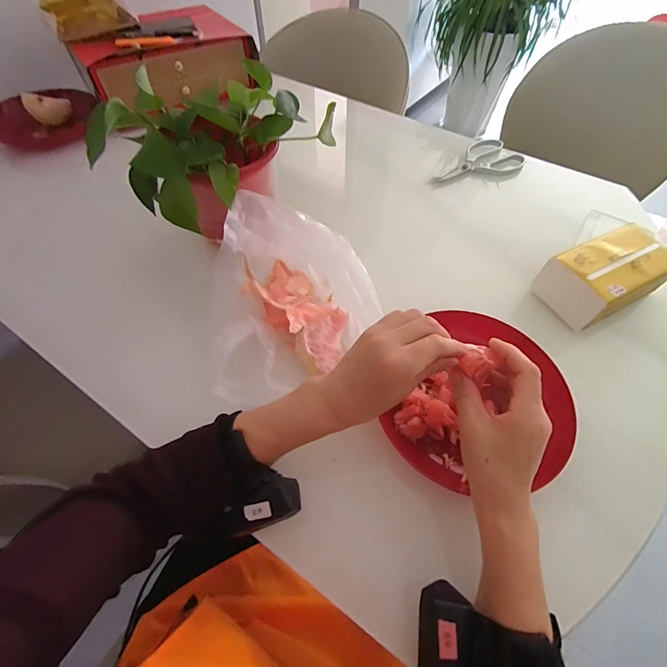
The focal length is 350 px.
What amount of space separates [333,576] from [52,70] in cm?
102.5

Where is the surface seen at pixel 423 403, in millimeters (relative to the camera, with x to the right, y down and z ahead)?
(98, 76, 379)

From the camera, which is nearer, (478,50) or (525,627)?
(525,627)

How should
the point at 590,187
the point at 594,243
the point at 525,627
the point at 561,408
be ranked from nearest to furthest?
the point at 525,627 < the point at 561,408 < the point at 594,243 < the point at 590,187

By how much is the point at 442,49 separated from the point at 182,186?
180.5 centimetres

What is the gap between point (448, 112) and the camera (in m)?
1.783

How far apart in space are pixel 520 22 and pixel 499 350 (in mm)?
1823

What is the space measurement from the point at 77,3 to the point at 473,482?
101.3cm

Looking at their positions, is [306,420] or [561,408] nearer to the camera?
[306,420]

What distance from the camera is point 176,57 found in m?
0.670

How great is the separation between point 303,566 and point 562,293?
1.435ft

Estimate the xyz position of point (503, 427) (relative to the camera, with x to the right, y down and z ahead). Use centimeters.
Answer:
(13.3, 7.3, 27.4)

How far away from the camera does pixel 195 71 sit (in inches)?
27.83

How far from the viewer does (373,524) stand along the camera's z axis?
1.306 ft

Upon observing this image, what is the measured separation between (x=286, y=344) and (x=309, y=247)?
0.136 metres

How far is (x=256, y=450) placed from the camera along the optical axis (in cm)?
30.3

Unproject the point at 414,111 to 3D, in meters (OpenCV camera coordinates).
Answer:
(0.478, -1.305, 1.987)

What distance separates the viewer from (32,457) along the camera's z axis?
2.444 ft

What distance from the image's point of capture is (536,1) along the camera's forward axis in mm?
1355

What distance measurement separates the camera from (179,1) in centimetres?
85.2

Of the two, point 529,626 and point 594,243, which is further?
point 594,243

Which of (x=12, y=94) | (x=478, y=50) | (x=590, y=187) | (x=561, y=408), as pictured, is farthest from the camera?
(x=478, y=50)

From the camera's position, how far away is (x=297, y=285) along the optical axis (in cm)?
46.2
